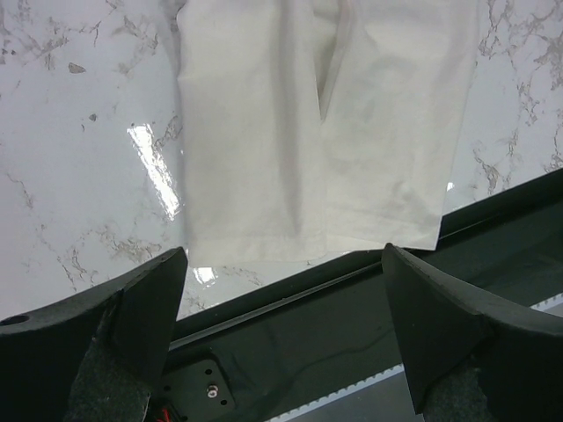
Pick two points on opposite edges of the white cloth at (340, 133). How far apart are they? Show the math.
Actual size ≈ 24.0 cm
Opposite edges: (184, 133), (457, 133)
Apparent size = 457 - 184 = 273 px
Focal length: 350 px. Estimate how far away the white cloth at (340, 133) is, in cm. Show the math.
Distance from the camera = focal length · actual size / apparent size = 350 · 24.0 / 273 = 30.8 cm
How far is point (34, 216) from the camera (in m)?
0.26
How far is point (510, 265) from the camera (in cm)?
36.5
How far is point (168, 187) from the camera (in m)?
0.28
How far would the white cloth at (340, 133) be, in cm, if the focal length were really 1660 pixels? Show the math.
Distance from the camera = focal length · actual size / apparent size = 1660 · 24.0 / 273 = 145.9 cm
